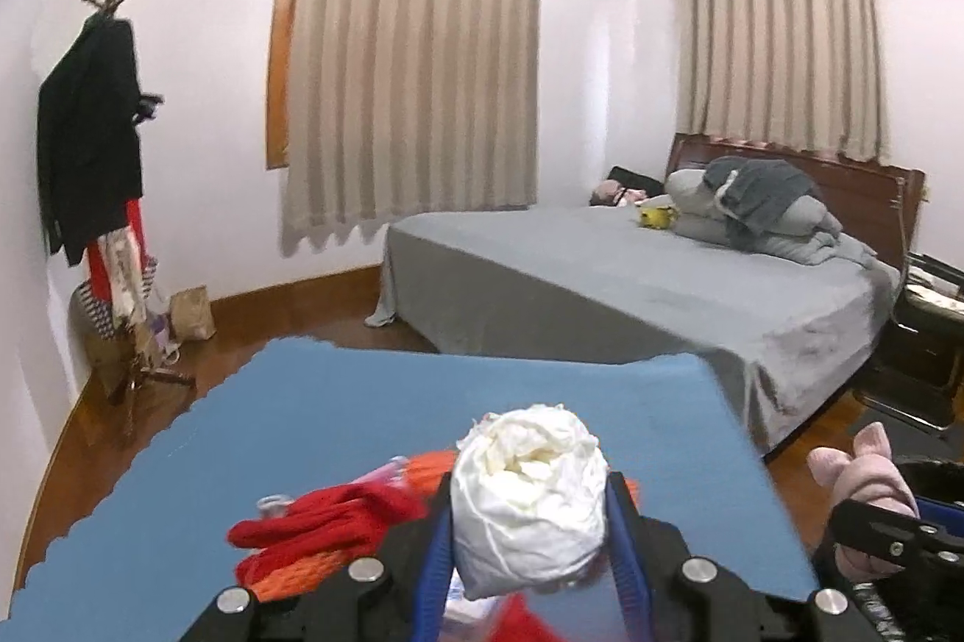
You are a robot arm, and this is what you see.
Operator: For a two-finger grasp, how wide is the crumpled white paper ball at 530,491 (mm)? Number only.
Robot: 40
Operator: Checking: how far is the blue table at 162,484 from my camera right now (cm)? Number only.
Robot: 30
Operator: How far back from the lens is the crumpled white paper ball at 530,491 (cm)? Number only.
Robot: 11
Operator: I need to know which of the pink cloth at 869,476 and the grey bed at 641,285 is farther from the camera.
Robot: grey bed
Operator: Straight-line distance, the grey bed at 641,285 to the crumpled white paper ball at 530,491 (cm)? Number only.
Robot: 99
